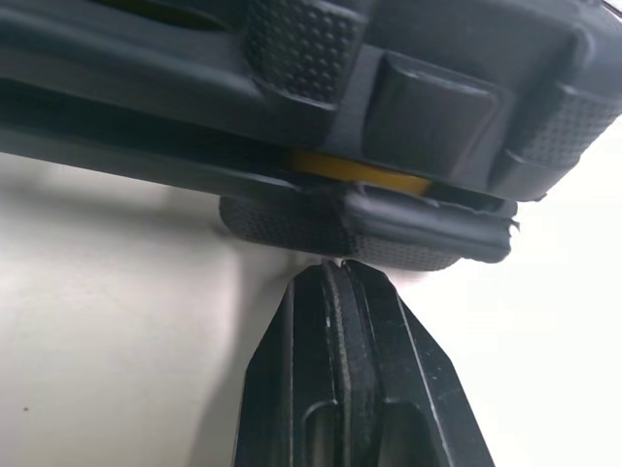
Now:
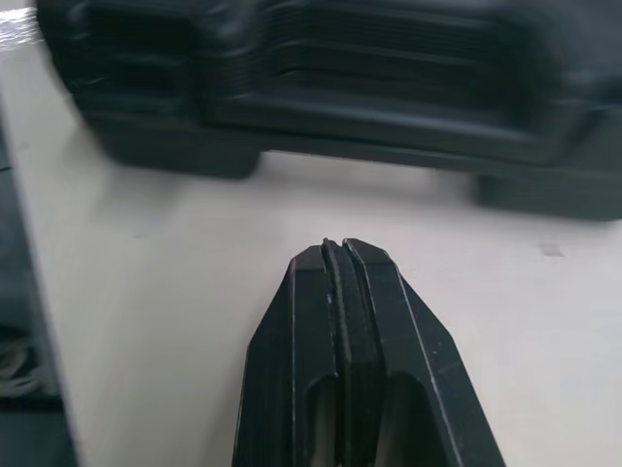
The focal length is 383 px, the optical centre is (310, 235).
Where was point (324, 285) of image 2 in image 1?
on the gripper
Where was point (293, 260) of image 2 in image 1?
on the gripper
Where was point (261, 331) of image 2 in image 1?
on the gripper
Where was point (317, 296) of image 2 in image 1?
on the gripper
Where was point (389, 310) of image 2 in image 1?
on the gripper
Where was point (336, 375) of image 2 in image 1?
on the gripper
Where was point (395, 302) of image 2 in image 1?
on the gripper
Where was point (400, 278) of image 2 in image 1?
on the gripper
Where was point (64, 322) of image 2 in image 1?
out of view
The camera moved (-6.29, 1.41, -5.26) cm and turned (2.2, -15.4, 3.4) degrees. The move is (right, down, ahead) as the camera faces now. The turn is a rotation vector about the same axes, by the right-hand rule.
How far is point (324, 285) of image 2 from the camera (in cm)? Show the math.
Match in image 1: it moves with the camera, so can't triangulate
Depth ≈ 6.9 cm
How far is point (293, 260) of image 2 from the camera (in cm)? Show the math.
Match in image 1: it moves with the camera, so can't triangulate
Depth ≈ 7.8 cm
